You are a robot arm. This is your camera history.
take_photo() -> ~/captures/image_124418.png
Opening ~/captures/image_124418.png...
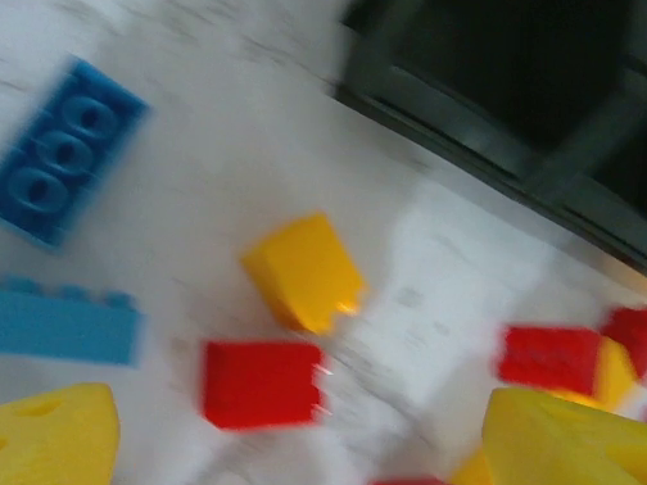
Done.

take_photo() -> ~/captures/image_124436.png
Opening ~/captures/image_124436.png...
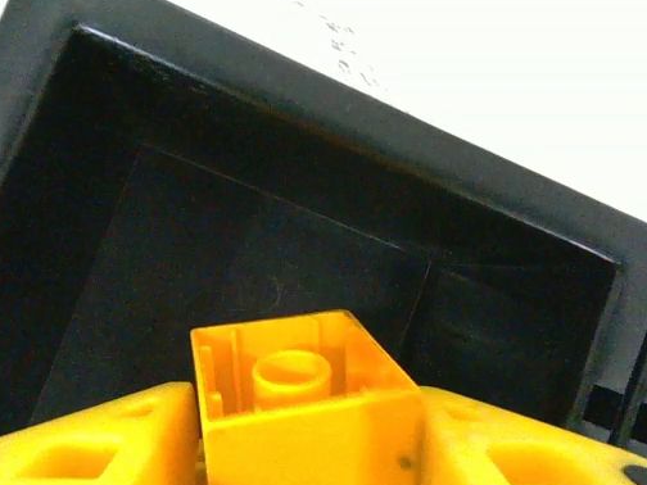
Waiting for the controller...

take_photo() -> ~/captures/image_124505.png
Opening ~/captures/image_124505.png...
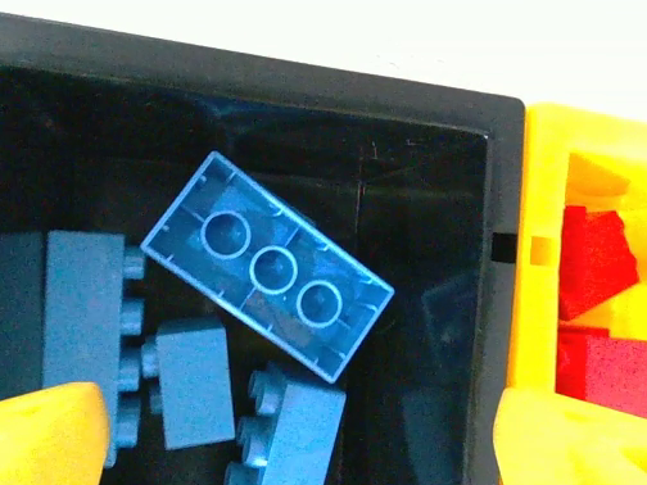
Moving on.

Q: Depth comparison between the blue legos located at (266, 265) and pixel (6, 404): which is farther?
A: The blue legos located at (266, 265).
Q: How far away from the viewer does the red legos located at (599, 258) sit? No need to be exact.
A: 198 millimetres.
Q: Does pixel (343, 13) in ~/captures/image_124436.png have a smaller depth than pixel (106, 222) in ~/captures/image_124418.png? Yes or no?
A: Yes.
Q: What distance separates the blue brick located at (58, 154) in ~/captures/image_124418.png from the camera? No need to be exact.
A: 170 millimetres.
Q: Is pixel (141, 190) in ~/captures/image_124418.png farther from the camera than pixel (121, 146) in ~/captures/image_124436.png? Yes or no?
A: Yes.
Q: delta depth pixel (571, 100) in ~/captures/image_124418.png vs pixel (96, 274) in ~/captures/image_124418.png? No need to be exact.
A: 61 millimetres.
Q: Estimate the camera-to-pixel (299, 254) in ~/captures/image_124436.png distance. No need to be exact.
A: 157 millimetres.
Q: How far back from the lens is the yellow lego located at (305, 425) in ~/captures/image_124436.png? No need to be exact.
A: 77 millimetres.
